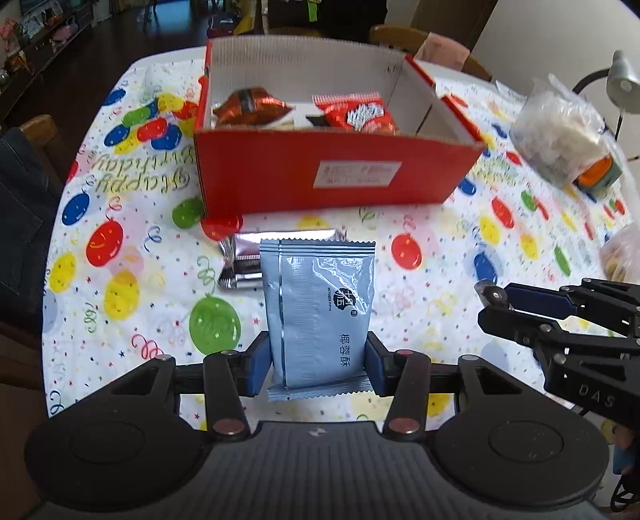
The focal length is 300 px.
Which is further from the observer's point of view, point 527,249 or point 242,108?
point 527,249

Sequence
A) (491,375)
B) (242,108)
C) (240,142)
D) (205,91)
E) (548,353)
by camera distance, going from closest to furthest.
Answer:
1. (491,375)
2. (548,353)
3. (240,142)
4. (205,91)
5. (242,108)

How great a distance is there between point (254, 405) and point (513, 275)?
0.335 meters

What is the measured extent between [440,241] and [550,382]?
0.237 m

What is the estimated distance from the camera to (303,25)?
4.780 ft

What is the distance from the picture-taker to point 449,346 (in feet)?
0.869

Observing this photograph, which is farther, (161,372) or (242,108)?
(242,108)

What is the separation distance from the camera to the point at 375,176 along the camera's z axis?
274 millimetres

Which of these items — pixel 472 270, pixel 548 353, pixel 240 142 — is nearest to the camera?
pixel 548 353

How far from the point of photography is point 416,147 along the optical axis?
0.241 meters

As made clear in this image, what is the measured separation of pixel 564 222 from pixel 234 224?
55.7cm

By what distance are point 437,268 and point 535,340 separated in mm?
181

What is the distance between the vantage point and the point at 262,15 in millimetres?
1364

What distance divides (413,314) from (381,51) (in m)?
0.355

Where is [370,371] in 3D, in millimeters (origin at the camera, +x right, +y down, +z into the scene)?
(24, 47, 127)

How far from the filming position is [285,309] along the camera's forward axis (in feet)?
0.468

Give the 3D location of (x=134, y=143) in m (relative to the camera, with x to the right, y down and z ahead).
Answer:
(-0.235, -0.159, 0.309)

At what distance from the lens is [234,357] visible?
0.348 feet

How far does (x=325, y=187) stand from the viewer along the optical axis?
275mm

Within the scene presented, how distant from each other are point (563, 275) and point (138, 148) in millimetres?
633

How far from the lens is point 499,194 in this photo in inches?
15.37

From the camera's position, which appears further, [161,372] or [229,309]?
[229,309]

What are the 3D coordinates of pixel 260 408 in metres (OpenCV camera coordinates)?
(-0.044, 0.110, 0.212)
